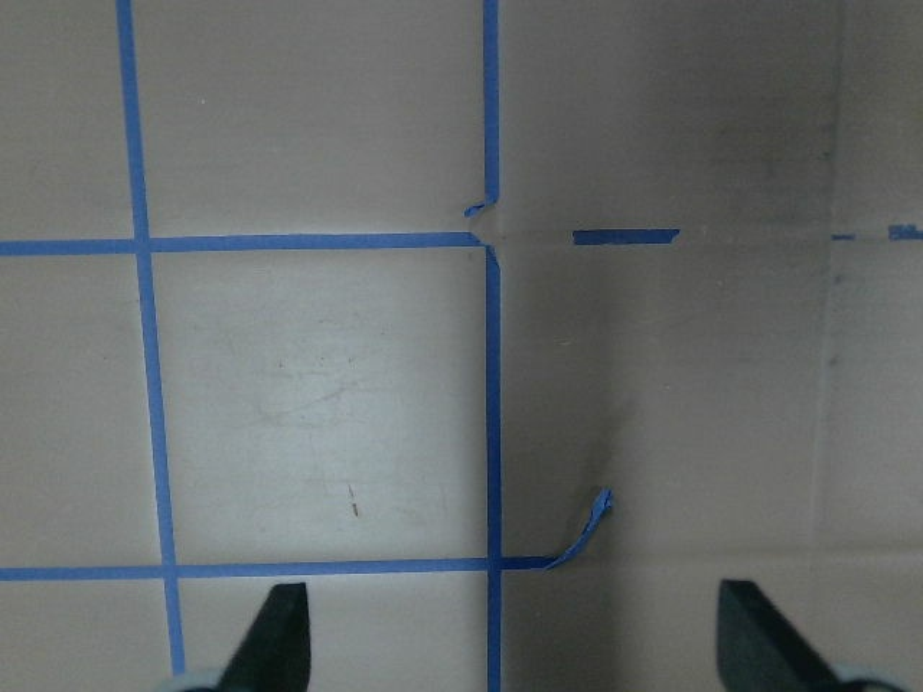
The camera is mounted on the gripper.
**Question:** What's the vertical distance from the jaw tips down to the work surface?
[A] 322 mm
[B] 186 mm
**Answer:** A

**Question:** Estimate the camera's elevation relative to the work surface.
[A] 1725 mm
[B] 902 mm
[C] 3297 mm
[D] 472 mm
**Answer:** D

